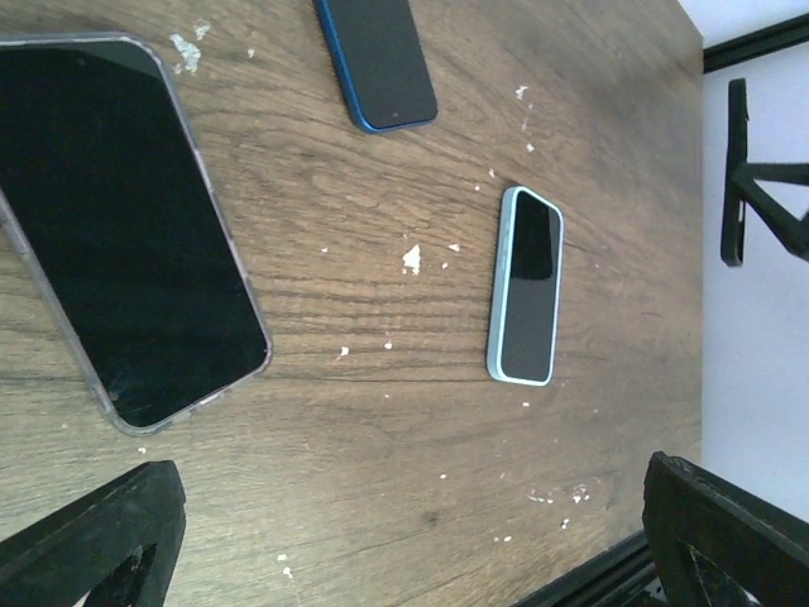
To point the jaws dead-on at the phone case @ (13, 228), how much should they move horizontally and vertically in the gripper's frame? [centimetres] left by 13.7; up by 2.6
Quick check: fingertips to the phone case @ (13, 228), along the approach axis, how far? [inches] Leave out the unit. 3.6
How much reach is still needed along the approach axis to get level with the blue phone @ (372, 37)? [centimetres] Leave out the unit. 25.3
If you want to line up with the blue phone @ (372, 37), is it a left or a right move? left
